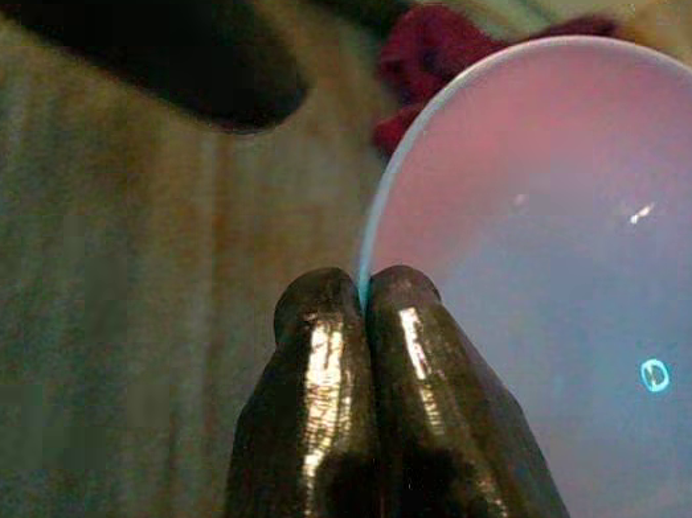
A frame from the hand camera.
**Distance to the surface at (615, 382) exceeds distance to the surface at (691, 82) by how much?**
2.5 cm

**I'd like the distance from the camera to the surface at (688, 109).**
13.1 cm

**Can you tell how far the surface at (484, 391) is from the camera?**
6.4 cm

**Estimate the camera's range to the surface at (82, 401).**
12.6 cm

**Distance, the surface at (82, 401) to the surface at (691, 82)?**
16.3 cm

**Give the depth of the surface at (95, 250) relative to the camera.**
14.4 cm

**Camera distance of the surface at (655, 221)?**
15.0 cm

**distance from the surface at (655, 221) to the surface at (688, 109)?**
3.2 cm

